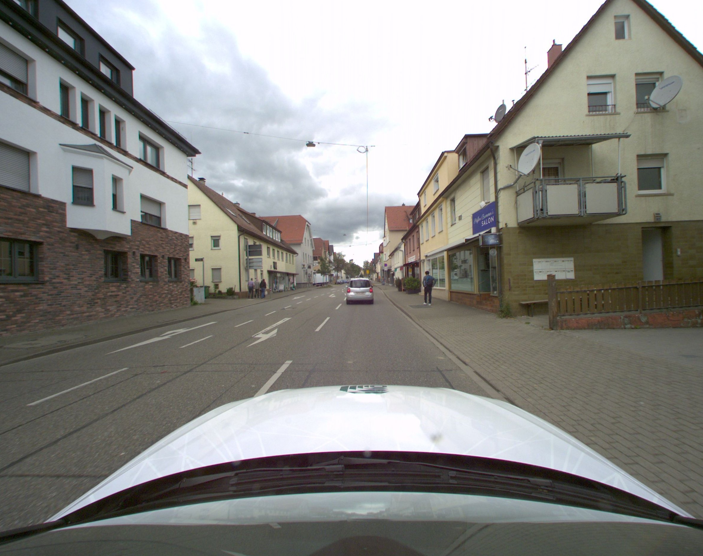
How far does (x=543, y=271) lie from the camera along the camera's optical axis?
370 inches

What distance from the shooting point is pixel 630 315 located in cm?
712

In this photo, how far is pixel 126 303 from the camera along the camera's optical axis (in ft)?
41.7

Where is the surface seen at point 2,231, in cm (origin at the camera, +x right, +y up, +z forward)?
(-986, 131, 843)

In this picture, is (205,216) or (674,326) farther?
(205,216)

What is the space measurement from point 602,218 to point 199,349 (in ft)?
39.3

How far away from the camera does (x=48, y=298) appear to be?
962 centimetres

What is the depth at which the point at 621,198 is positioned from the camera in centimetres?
926

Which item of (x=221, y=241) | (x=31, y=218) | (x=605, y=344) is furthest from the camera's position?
(x=221, y=241)

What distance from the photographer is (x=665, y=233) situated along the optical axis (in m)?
9.44

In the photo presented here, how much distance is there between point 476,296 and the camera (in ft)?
39.3

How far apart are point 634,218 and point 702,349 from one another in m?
6.35

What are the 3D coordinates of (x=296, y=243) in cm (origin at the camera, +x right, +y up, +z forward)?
(-958, 604, 5069)

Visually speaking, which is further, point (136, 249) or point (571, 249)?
point (136, 249)

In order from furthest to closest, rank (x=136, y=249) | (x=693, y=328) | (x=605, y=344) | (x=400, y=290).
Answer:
(x=400, y=290), (x=136, y=249), (x=693, y=328), (x=605, y=344)

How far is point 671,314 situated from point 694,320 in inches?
22.6

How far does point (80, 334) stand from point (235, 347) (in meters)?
6.12

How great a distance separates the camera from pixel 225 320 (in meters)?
12.0

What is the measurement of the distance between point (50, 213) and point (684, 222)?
20.8 m

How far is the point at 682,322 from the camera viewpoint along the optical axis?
705 cm

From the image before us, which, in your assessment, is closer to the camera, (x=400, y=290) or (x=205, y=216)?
(x=205, y=216)

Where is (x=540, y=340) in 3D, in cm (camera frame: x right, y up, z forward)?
(415, -135, 622)

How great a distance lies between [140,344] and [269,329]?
324cm
